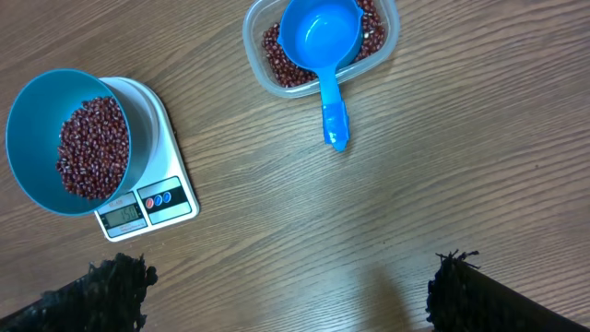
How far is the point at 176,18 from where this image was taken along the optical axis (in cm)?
41.7

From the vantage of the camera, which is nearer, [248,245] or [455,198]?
[455,198]

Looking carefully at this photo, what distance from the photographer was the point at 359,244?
15.35 inches

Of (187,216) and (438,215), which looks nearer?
(438,215)

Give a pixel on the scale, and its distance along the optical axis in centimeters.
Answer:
[151, 199], 41.6 centimeters

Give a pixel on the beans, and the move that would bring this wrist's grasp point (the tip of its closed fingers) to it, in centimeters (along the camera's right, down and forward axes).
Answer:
[92, 147], offset (-26.1, -5.8, 29.3)

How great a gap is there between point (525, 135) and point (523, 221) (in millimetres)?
103

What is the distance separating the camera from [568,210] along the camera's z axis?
1.134ft

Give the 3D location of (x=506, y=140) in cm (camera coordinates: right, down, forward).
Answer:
(25.5, -2.8, 35.3)

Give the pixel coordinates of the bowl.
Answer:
[27, 147]

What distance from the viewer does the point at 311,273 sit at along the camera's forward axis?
1.321ft

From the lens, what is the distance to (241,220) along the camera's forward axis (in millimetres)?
416

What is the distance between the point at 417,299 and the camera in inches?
14.99

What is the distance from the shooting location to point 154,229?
0.424 metres

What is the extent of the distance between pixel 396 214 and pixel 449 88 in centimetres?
16.7

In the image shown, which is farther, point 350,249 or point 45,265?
point 45,265

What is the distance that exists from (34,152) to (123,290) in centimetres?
40.4

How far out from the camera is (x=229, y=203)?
418 millimetres

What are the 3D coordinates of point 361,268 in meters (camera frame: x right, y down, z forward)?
(0.091, 0.137, 0.391)

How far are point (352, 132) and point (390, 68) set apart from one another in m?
0.091
